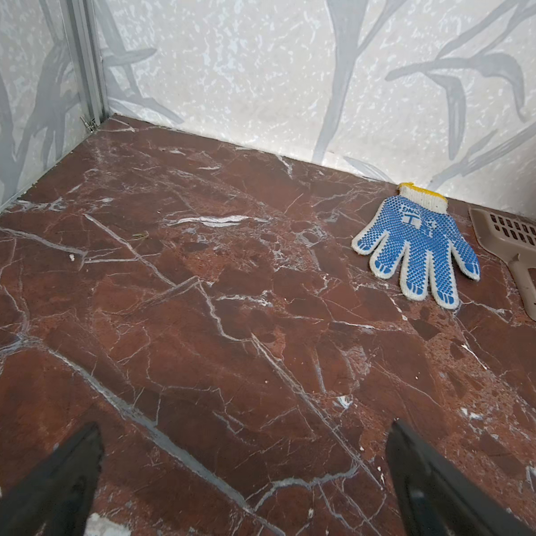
the blue dotted glove at pixel (411, 229) L/R: right
